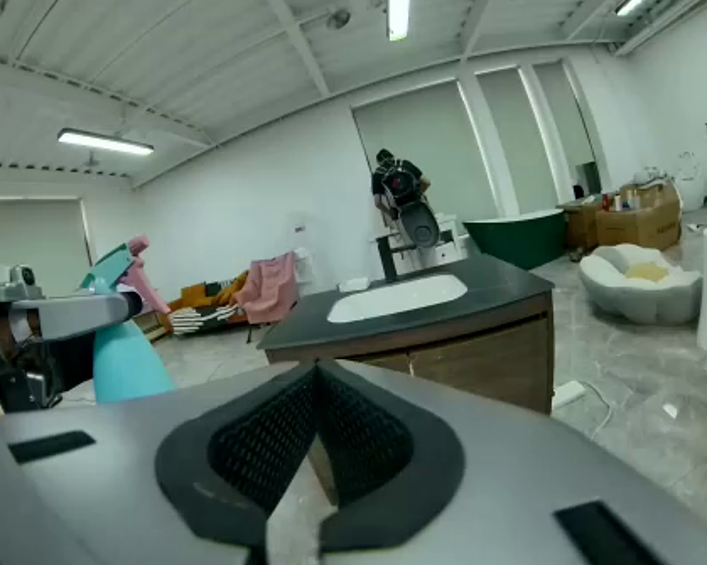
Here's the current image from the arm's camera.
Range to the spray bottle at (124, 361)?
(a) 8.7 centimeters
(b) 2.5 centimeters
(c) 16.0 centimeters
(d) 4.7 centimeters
c
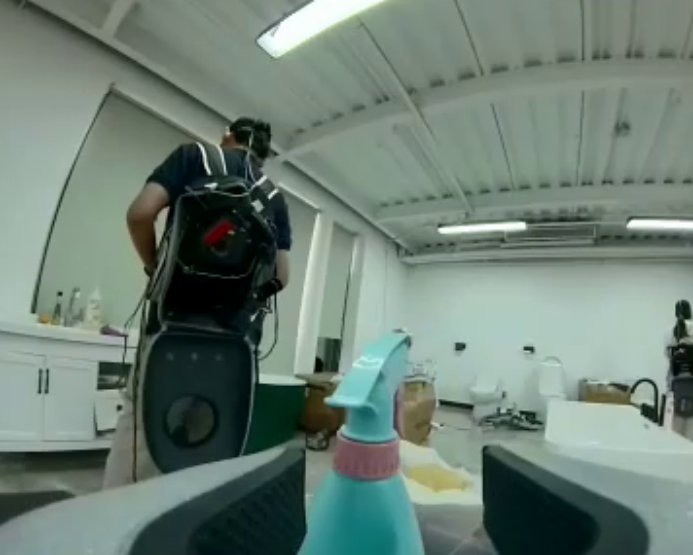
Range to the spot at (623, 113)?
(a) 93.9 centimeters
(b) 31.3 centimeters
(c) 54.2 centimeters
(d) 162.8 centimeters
d
